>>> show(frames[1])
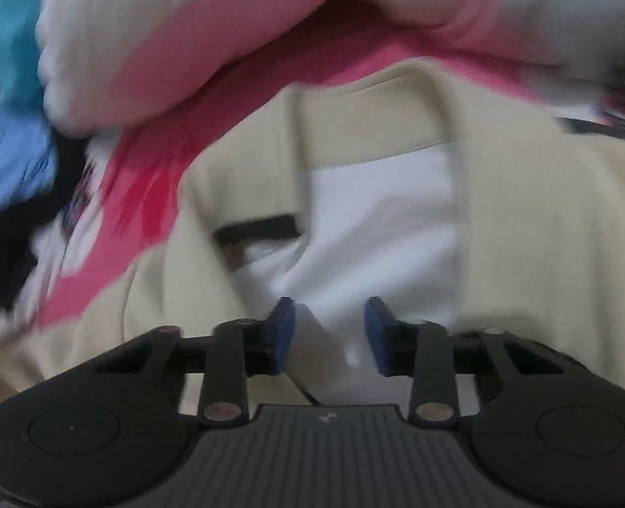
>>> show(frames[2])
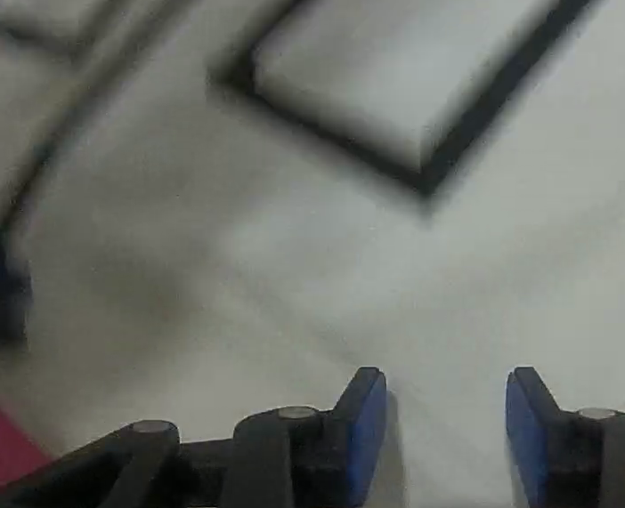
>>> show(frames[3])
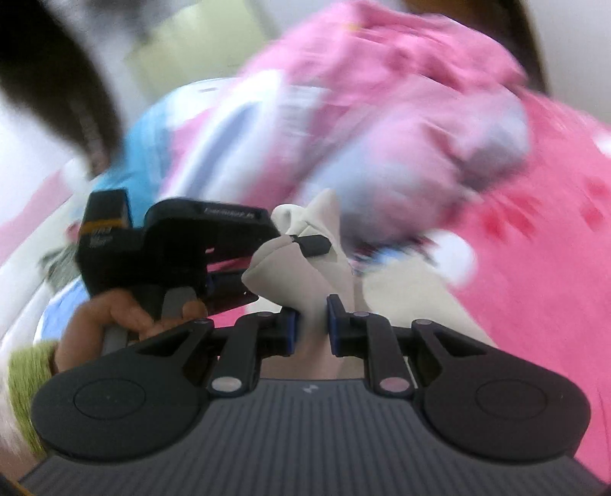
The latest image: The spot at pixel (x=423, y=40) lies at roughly 516 millimeters from the camera.
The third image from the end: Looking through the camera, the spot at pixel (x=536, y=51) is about 148 millimeters away.
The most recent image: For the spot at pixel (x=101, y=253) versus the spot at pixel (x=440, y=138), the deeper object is the spot at pixel (x=440, y=138).
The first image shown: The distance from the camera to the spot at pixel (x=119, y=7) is 163 millimeters.
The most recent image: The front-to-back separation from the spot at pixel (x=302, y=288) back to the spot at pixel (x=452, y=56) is 391 millimeters.
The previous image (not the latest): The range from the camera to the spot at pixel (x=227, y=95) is 245 millimeters.
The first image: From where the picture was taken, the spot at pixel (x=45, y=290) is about 336 millimeters away.
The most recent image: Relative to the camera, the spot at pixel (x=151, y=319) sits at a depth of 149 millimeters.
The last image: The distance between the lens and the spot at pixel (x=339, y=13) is 509 millimeters.
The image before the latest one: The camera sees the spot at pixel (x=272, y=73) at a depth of 242 millimeters.
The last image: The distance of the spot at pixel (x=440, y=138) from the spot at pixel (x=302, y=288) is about 370 millimeters.
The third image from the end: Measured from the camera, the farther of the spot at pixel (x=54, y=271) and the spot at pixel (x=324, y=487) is the spot at pixel (x=54, y=271).
